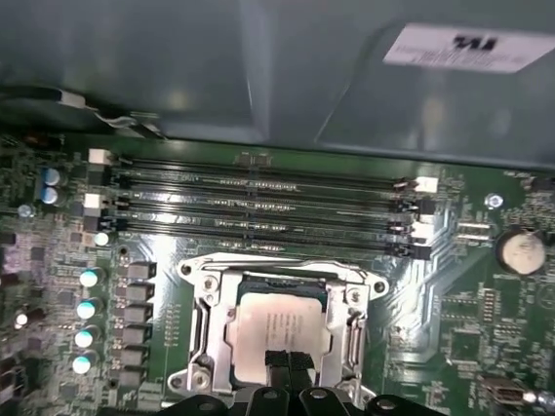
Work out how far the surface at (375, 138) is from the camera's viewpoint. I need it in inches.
Looks like 6.6 inches.

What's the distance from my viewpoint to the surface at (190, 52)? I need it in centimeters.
About 9.9 centimeters from the camera.

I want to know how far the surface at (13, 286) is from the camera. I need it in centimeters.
About 18.7 centimeters.

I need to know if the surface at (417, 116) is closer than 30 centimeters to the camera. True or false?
True.

